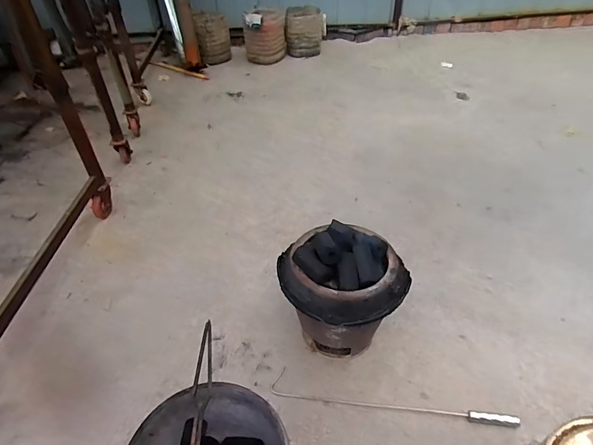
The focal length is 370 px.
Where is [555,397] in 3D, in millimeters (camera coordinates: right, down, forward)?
(618, 416, 890)

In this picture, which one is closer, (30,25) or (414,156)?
(30,25)

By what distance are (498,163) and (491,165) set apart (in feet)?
0.11

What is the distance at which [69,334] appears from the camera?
1.02 metres

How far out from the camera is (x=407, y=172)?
1.74m

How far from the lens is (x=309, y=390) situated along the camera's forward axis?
35.49 inches

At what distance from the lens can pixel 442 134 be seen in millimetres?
2000

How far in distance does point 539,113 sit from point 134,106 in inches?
90.19

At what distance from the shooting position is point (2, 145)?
1954 mm

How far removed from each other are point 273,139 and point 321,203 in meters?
0.65

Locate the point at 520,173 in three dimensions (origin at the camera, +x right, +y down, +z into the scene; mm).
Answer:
(1052, -229, 1757)

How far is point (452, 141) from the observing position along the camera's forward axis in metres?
1.97

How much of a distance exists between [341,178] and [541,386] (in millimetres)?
1045

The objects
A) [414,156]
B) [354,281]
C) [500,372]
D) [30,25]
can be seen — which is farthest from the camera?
[414,156]

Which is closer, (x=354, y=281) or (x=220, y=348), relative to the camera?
(x=354, y=281)

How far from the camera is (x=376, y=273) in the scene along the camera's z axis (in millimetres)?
818

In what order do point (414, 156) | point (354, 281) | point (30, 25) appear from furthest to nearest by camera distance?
point (414, 156), point (30, 25), point (354, 281)

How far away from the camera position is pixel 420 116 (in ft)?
7.08

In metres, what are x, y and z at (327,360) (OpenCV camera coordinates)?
(0.078, 0.351, 0.951)

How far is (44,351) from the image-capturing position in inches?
38.47

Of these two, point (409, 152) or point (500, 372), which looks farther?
point (409, 152)

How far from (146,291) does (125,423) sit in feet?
1.31

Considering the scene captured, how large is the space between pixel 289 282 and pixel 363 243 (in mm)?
192
